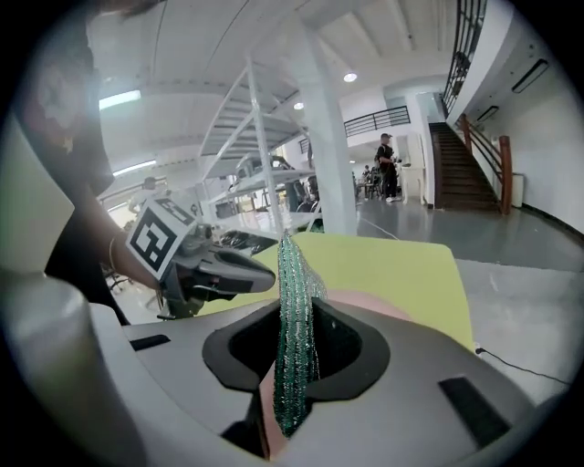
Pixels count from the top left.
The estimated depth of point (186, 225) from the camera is 130 millimeters.
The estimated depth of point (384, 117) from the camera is 3893 millimeters.
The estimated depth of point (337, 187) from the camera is 1003 millimeters.
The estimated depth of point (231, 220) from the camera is 2126 millimeters.
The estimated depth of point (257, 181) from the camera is 935 millimeters.
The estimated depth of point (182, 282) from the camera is 124 millimeters.
